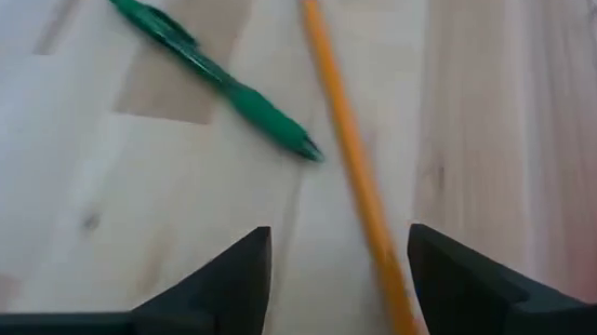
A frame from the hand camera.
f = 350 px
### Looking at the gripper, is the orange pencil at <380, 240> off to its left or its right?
right

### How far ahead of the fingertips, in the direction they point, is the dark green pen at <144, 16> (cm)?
8.2 centimetres

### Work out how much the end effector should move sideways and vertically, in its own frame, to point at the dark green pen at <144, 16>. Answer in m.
left 0.085 metres, then up 0.071 metres

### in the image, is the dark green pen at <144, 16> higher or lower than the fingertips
higher

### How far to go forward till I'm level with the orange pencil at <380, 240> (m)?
0.016 metres

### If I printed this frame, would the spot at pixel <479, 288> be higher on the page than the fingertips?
no

